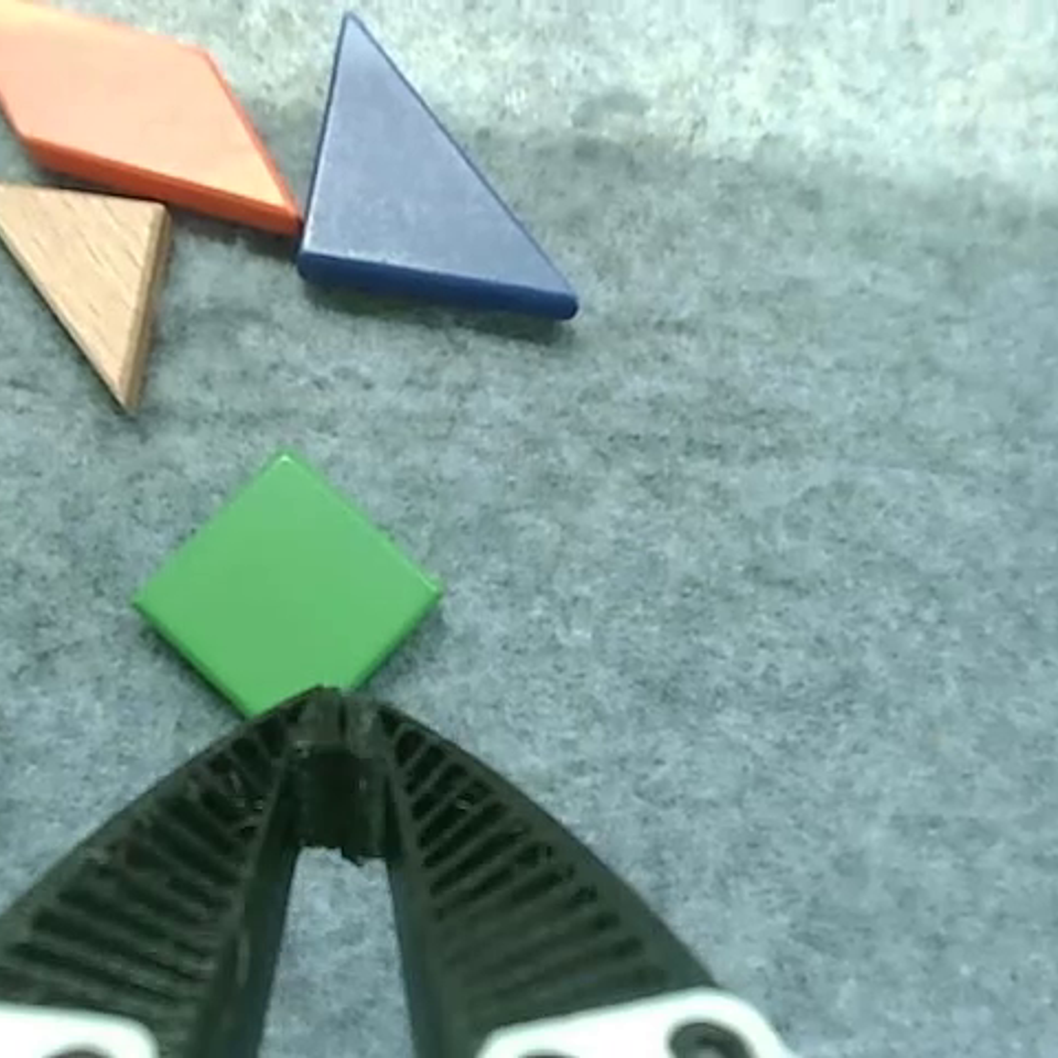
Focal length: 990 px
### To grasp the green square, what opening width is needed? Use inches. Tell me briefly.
About 1.4 inches across.

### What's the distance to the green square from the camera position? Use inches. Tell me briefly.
6.2 inches.

